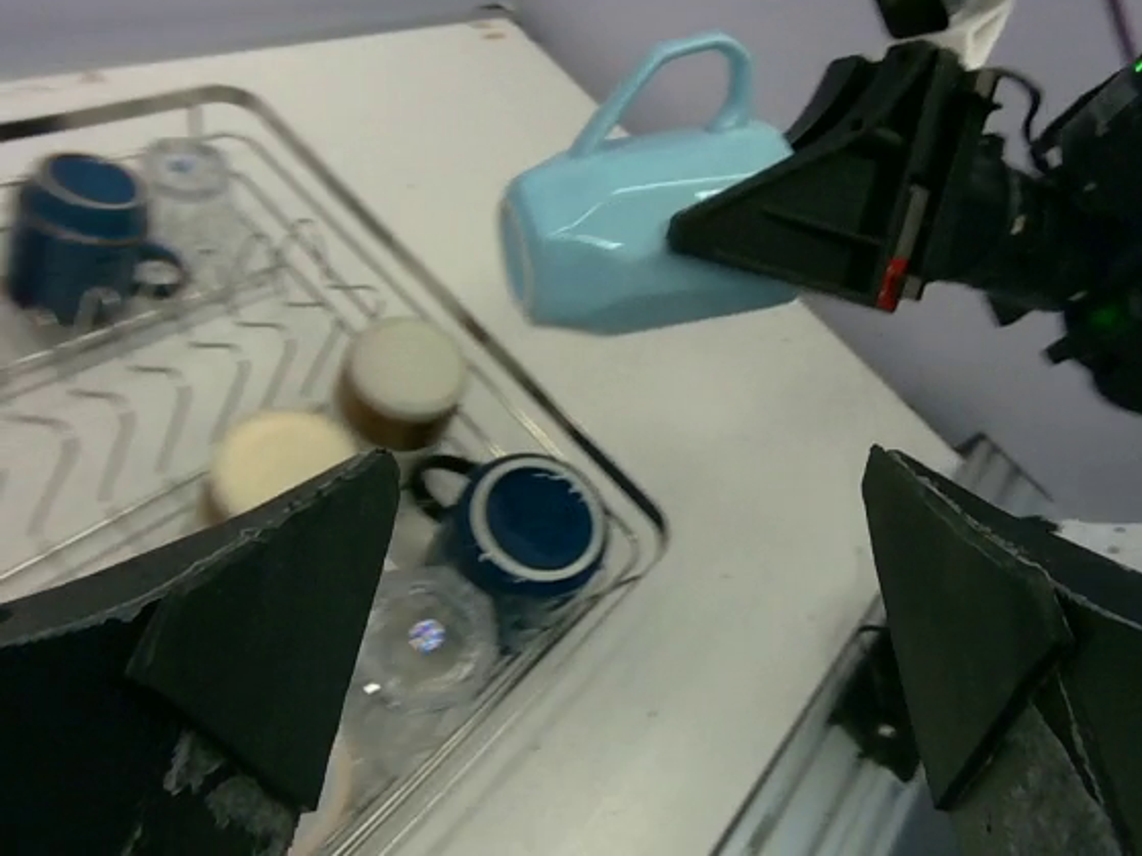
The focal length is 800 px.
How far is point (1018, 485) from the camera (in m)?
0.817
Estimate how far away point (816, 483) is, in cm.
68.9
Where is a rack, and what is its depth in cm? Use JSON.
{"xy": [115, 411], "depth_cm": 45.3}
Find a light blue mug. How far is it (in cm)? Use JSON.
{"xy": [593, 264], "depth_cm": 29.4}
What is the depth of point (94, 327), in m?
0.450
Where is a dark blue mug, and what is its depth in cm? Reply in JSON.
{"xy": [84, 254], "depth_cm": 41.6}
